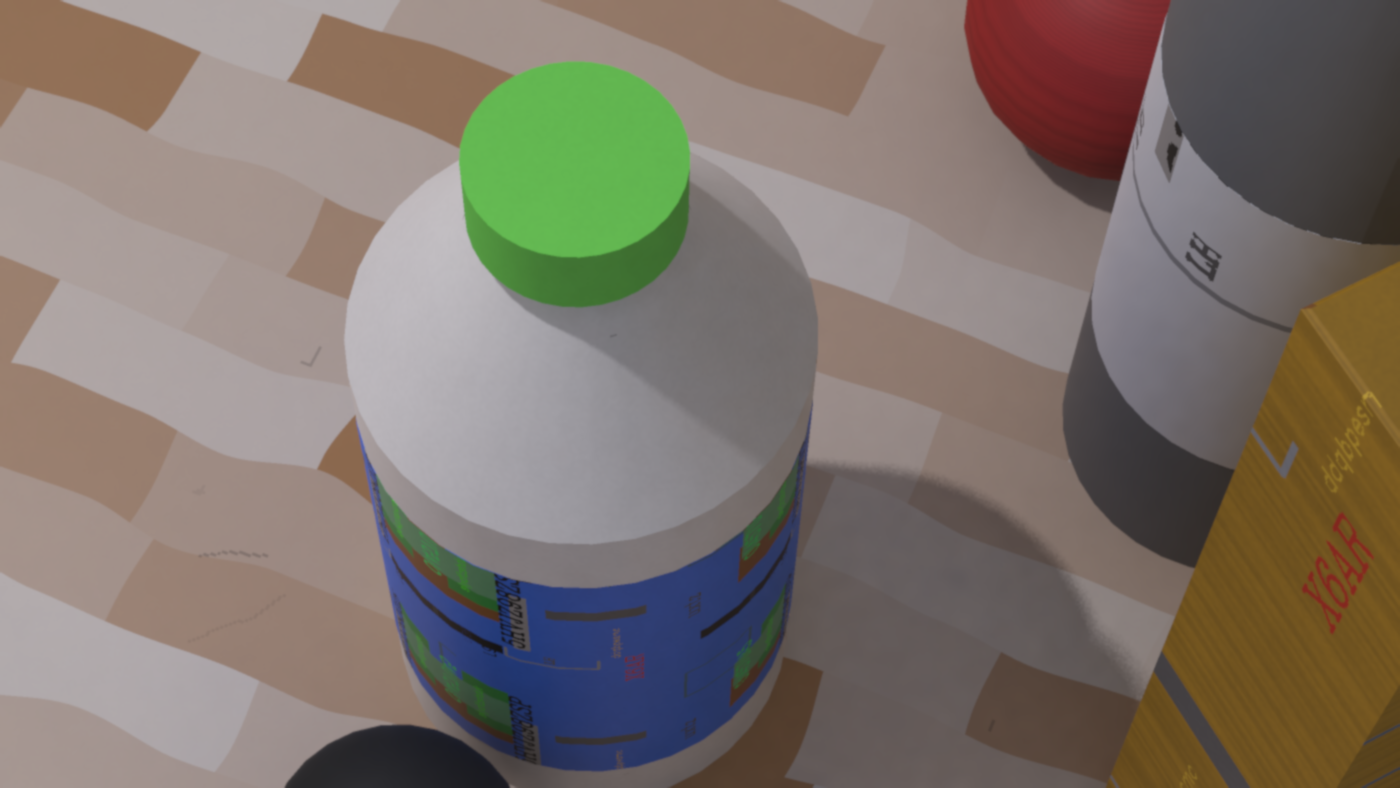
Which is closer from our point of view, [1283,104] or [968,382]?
[1283,104]

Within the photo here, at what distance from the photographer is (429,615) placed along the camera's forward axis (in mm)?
447

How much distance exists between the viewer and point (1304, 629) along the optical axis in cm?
37.7

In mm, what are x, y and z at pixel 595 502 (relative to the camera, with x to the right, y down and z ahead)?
(-14, 15, 397)

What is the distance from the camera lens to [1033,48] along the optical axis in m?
0.515

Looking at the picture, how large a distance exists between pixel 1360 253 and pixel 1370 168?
2.2 centimetres

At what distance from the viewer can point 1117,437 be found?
496 millimetres

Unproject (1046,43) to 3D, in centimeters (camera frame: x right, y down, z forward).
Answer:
(6.1, -6.2, 51.3)

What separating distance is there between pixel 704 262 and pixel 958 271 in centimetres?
15.6

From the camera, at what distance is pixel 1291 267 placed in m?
0.423

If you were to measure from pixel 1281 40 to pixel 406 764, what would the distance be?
0.175m

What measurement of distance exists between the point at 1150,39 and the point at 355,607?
0.172m

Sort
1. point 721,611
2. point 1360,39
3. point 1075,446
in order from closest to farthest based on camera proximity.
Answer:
point 1360,39
point 721,611
point 1075,446

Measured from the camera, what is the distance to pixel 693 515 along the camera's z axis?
0.402 metres

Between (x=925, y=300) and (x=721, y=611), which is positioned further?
(x=925, y=300)

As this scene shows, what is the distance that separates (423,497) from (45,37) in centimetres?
20.0

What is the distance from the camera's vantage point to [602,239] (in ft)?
1.212

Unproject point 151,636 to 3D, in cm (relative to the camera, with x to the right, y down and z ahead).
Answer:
(-9.6, 4.2, 50.6)

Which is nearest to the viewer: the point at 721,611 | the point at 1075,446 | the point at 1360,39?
the point at 1360,39

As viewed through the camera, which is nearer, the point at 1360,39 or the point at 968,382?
the point at 1360,39

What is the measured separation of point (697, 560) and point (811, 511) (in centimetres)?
10.5

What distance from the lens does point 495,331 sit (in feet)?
1.274

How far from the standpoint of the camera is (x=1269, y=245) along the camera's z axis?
0.421m
